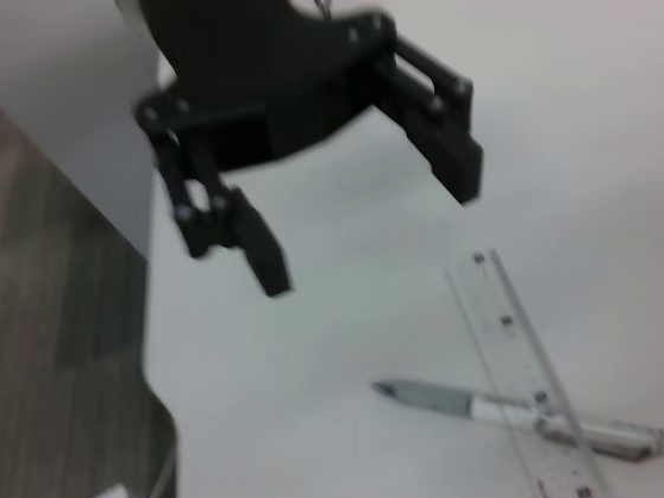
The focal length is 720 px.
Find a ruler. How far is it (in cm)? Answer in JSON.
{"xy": [568, 481], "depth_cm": 30.7}
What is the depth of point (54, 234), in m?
1.813
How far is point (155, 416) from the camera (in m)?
1.362
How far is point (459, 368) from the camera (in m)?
0.362
